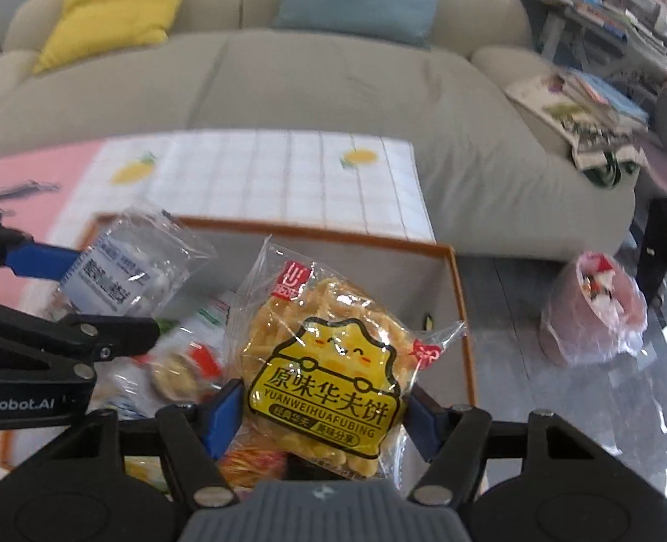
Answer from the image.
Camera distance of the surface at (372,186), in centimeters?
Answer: 49.8 cm
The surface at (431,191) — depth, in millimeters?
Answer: 677 mm
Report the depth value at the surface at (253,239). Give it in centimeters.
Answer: 27.7 cm
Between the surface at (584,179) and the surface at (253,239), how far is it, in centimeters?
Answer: 75.7 cm
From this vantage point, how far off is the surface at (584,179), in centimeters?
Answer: 67.6 cm
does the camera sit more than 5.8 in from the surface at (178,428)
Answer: No
